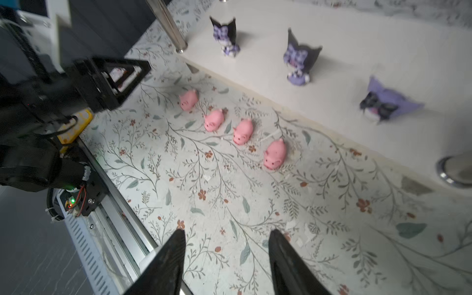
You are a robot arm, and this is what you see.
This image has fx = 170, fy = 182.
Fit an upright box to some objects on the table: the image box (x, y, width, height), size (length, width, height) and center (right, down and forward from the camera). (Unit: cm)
1. pink pig figurine: [264, 138, 23, 32], [4.8, 3.0, 2.6], [6.7, 1.2, 28.3] cm
2. pink pig figurine: [233, 119, 20, 26], [4.5, 3.0, 2.6], [1.5, -2.5, 31.3] cm
3. pink pig figurine: [204, 109, 20, 23], [4.4, 2.9, 2.6], [-4.2, -4.9, 33.8] cm
4. pink pig figurine: [179, 89, 19, 22], [4.6, 2.8, 2.5], [-10.5, -9.9, 37.6] cm

